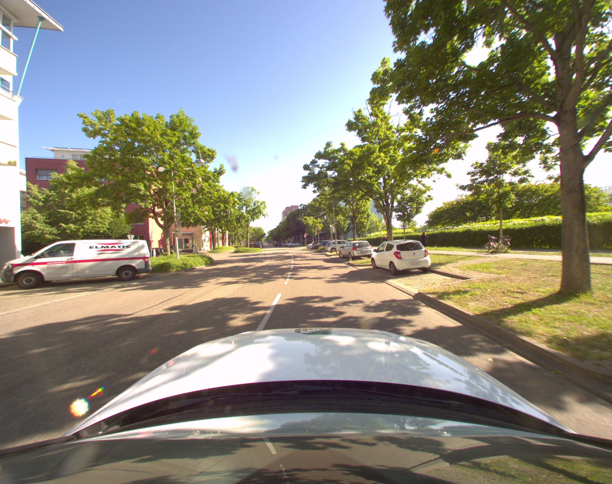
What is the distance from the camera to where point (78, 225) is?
20.9 m

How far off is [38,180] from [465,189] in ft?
180

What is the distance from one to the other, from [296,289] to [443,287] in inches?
170

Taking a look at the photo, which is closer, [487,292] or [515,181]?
[487,292]

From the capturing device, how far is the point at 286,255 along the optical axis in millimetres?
25097

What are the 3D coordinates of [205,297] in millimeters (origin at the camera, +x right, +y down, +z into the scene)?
(-3084, 1663, 6750)

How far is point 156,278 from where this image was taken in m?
11.5

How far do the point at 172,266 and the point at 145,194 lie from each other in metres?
4.52

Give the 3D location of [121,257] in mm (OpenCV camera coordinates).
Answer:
(-8899, 802, 10773)

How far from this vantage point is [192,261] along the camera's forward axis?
15705 mm

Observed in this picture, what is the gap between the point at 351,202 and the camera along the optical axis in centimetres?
2596

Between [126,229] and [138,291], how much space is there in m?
34.4

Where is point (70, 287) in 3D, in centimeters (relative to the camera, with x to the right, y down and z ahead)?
(-1002, 190, 954)

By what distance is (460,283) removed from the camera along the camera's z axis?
685cm

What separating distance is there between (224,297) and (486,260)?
1132 cm

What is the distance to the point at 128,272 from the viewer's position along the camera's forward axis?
10.9 meters

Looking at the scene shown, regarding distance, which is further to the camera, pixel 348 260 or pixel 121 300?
pixel 348 260

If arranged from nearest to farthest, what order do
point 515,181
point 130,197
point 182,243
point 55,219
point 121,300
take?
point 121,300, point 515,181, point 130,197, point 55,219, point 182,243

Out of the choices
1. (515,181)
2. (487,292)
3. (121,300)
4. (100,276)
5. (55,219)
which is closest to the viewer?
(487,292)

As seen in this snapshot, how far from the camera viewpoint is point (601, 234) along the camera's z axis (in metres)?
11.8

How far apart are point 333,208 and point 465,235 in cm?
1256

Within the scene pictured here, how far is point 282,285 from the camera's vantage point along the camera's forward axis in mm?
8132

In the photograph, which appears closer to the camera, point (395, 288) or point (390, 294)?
point (390, 294)
